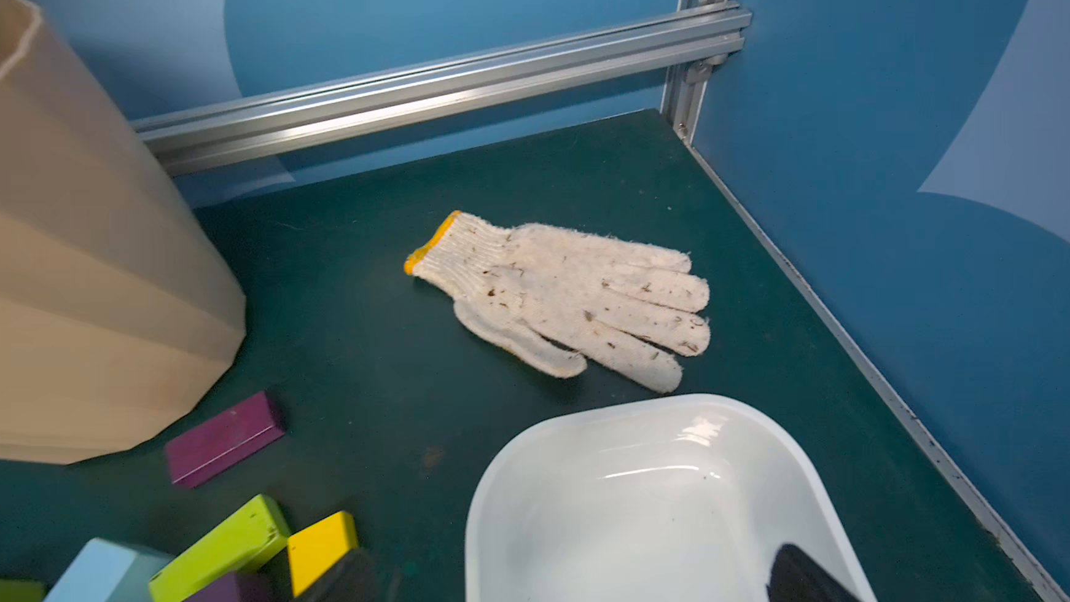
Q: Which border of the image, left or right, is nearer to the purple brick at 211,447?
A: left
Q: If the gripper ignored the item closer to the image's top edge, which of the purple brick at 211,447 or the cube at 101,590 would it pick?
A: the cube
Q: The cube at 101,590 sits toward which compass direction, east or west, if this photo was taken with the camera level and looking south?
A: east
